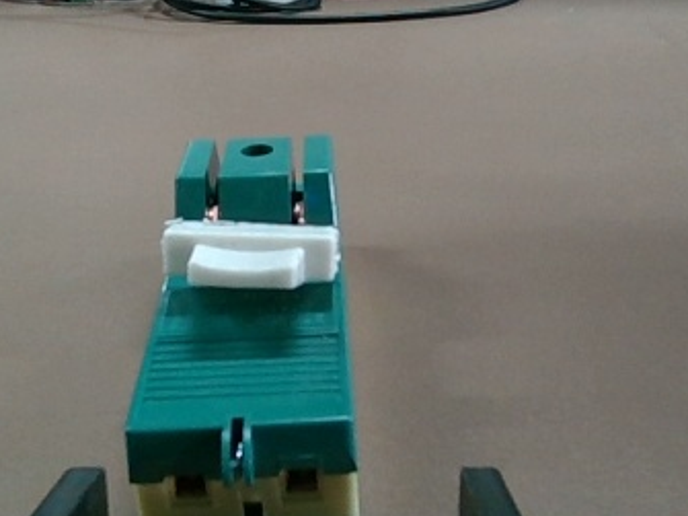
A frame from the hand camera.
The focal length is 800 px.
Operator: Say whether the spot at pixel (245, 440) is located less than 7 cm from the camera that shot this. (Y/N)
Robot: N
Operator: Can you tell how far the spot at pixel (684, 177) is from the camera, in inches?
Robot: ~12.1 in
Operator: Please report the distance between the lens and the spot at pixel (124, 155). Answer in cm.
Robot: ~34.5 cm
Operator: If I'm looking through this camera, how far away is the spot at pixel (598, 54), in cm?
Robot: ~46.2 cm
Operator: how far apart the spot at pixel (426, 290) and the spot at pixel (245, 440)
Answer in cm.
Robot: ~10.7 cm
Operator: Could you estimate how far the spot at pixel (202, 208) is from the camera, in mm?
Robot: ~204 mm
